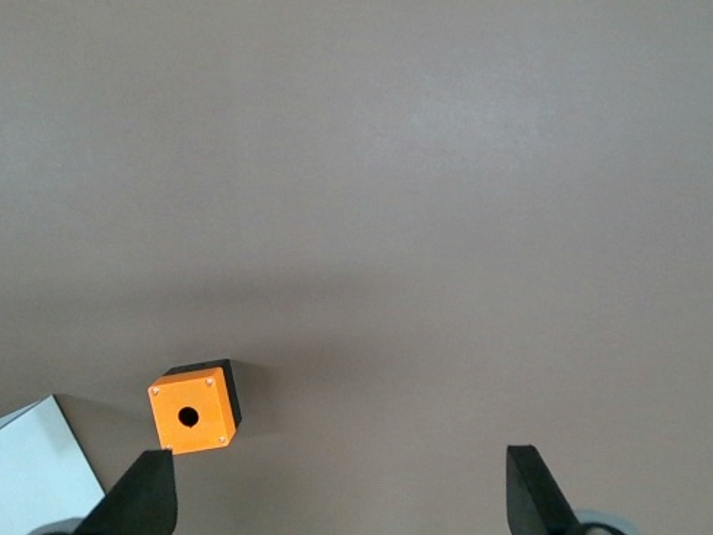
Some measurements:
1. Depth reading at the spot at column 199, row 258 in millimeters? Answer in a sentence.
The estimated depth of the spot at column 199, row 258 from the camera is 644 mm.
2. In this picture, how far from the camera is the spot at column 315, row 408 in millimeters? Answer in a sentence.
The camera's distance to the spot at column 315, row 408 comes out to 666 mm.
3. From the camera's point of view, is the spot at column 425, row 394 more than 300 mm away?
Yes
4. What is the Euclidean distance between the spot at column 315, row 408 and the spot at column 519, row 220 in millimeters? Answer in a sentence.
The actual distance between the spot at column 315, row 408 and the spot at column 519, row 220 is close to 319 mm.
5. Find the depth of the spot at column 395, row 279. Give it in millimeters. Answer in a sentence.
In camera coordinates, the spot at column 395, row 279 has a depth of 637 mm.
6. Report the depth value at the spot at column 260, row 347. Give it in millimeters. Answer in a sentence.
The photo places the spot at column 260, row 347 at a depth of 657 mm.
